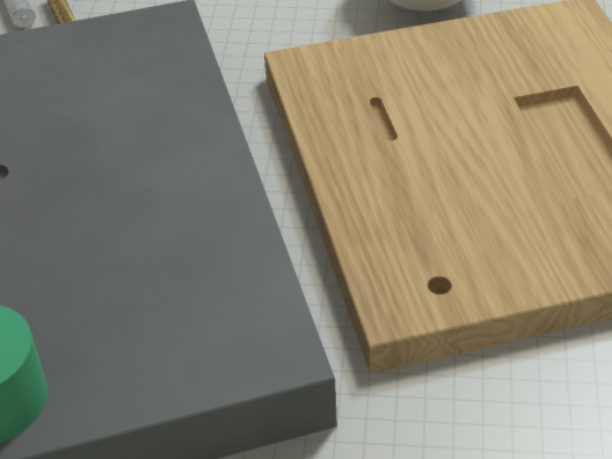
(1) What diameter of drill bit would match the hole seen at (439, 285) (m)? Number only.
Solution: 0.008
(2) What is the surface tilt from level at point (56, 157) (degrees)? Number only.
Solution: 0
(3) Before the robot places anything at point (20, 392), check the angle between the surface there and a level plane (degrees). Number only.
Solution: 90
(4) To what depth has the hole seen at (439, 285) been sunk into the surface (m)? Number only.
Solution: 0.007
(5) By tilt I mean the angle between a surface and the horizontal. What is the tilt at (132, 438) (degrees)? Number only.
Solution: 90
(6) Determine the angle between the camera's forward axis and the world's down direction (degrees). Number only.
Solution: 44
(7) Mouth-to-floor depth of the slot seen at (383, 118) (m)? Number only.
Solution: 0.004
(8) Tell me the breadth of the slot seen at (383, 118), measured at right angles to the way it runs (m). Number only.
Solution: 0.005
